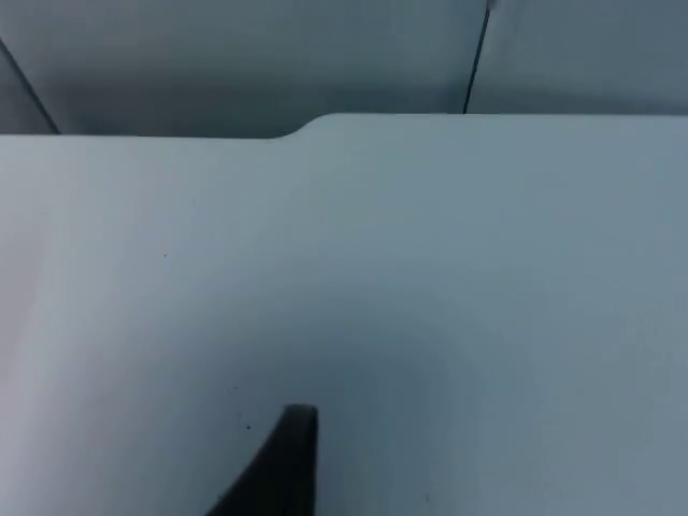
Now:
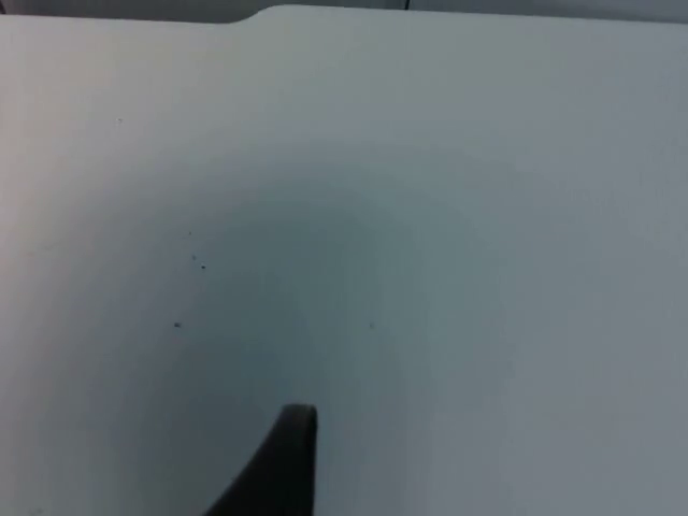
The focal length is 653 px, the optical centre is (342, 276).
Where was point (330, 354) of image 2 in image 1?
out of view
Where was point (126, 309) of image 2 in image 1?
[174, 475]
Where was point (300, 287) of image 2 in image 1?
[353, 449]
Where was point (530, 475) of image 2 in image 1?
out of view
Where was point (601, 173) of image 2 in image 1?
[685, 308]
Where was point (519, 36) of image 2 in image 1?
[591, 141]
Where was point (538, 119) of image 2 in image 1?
[613, 242]
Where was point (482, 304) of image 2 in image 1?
[552, 472]
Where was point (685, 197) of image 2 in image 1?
out of view
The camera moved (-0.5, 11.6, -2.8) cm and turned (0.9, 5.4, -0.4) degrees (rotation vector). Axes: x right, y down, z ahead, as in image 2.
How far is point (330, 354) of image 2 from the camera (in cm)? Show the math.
In image 1: out of view, so can't triangulate
Depth by eye ≈ 44.9 cm
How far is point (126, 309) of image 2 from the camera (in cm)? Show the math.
In image 1: (174, 475)
Lens distortion: small
Without the rotation = (174, 475) rotated by (-0.9, -5.4, 0.4) degrees = (104, 491)
Parallax in y = 491 − 309 = 182 px
Pixels from centre = 491 − 276 = 215 px
Depth = (focal length × move down − pixels from centre × move ahead) / parallax = (653 × 11.6 − 215 × (-2.8)) / 182 = (7574.8 − (-602)) / 182 = 8176.8 / 182 = 44.9 cm
